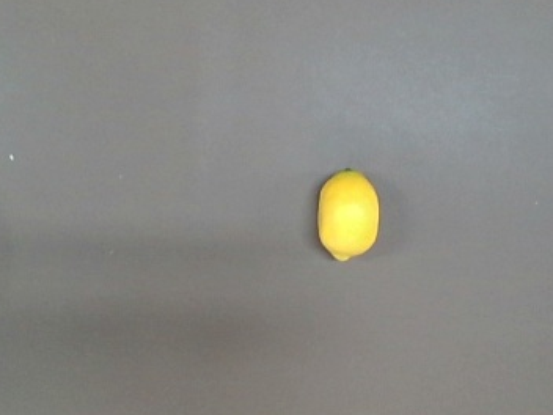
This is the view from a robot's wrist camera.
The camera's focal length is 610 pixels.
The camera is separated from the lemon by 591 mm.
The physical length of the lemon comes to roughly 88 mm.
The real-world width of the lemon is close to 59 mm.
